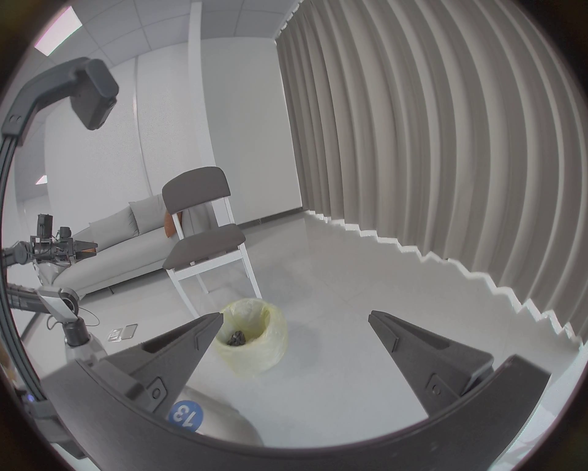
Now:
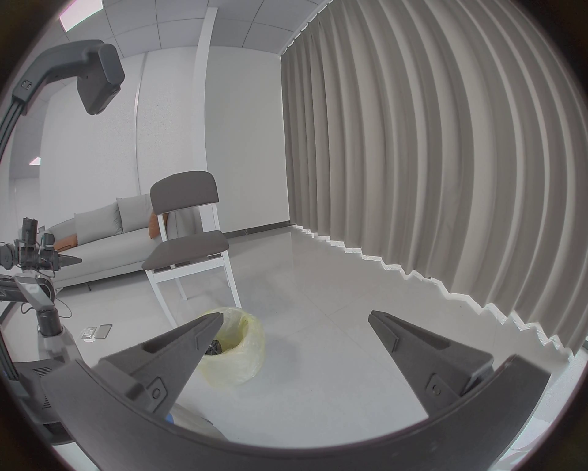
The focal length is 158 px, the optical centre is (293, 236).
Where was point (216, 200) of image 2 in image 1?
[228, 193]
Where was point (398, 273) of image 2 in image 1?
[415, 255]
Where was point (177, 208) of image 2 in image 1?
[190, 205]
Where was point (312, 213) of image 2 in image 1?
[325, 198]
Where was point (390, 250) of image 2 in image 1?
[405, 232]
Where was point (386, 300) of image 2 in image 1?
[403, 284]
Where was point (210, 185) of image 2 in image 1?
[220, 179]
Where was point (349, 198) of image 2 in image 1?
[362, 180]
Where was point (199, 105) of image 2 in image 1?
[199, 101]
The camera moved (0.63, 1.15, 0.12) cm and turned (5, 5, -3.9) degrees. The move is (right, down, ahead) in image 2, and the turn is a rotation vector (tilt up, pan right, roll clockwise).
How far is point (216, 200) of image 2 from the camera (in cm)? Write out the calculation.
Same point in image 1: (228, 193)
Lens distortion: small
Without the rotation = (228, 193) rotated by (-5, -5, 3.9) degrees = (216, 201)
Parallax in y = 201 - 200 = 1 px, too small to triangulate
Depth: about 87.6 cm
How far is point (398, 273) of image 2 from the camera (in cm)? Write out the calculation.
Same point in image 1: (415, 255)
Lens distortion: too large to triangulate
Depth: about 104.9 cm
